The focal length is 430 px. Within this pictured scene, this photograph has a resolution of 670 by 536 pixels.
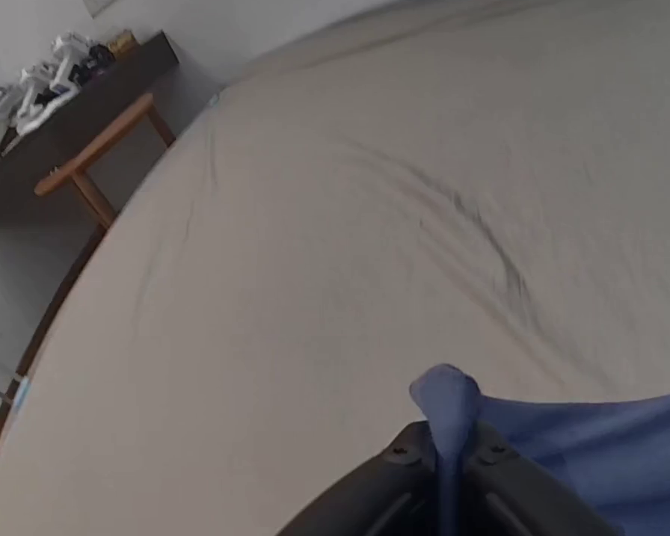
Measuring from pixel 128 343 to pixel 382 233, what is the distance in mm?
352

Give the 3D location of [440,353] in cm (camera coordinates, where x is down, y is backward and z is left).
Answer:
(6.7, -31.5, -7.9)

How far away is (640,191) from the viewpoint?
32.4 cm

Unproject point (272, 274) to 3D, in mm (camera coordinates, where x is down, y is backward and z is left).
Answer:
(8, -473, 70)

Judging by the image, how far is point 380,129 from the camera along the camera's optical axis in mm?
598

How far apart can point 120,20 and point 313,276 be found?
4.881ft

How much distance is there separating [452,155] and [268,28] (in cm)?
107.7

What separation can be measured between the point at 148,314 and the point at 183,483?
0.255m

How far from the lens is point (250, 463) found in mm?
326

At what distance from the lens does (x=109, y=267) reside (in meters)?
0.692

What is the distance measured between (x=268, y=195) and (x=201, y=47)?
107.6 centimetres

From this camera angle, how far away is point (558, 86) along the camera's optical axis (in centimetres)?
49.8

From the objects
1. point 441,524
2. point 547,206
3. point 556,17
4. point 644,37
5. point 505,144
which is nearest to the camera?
point 441,524

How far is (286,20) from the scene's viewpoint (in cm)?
122.8

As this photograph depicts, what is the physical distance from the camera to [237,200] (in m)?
0.631

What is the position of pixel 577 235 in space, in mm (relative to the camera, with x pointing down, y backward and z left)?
(-28, -327, -210)

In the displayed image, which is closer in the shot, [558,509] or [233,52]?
[558,509]

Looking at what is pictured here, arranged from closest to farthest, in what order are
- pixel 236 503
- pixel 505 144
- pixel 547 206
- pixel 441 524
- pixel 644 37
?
1. pixel 441 524
2. pixel 236 503
3. pixel 547 206
4. pixel 505 144
5. pixel 644 37

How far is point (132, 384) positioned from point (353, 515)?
18.15 inches

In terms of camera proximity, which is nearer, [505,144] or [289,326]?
[289,326]

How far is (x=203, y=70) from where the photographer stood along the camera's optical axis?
141.8cm

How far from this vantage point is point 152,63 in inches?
50.57
